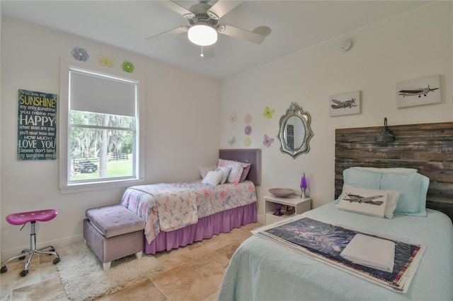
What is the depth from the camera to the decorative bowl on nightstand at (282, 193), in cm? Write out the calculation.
Edges: (269, 192), (295, 193)
True size across the view: about 38.6 cm
Size in the image = sqrt((295 - 269)^2 + (193 - 192)^2) = 26 px
Focal length: about 220 px
Distance = focal length * true size / size in the image = 220 * 38.6 / 26 = 326.6 cm
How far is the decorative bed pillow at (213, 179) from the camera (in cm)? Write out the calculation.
Edges: (202, 179), (221, 179)
True size across the view: about 31.3 cm
Size in the image = 221 - 202 = 19 px
Distance = focal length * true size / size in the image = 220 * 31.3 / 19 = 362.4 cm
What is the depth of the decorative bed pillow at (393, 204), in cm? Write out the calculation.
Edges: (394, 190), (389, 218)
True size across the view: about 26.3 cm
Size in the image = sqrt((394 - 389)^2 + (218 - 190)^2) = 28 px
Distance = focal length * true size / size in the image = 220 * 26.3 / 28 = 206.6 cm
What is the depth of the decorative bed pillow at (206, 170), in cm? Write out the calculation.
Edges: (200, 178), (216, 167)
True size across the view: about 36.0 cm
Size in the image = sqrt((216 - 200)^2 + (178 - 167)^2) = 19 px
Distance = focal length * true size / size in the image = 220 * 36.0 / 19 = 416.8 cm
